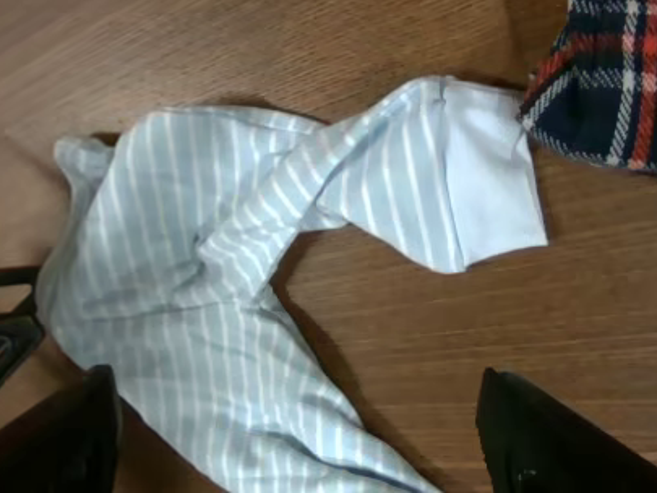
Question: How far left/right must the TCP travel to sit in line with the cloth seen at (x=221, y=179)?
Answer: Left 4.5 cm

Question: How far ahead along the tool axis is the cloth seen at (x=221, y=179) from the TCP?
Answer: 16.4 cm

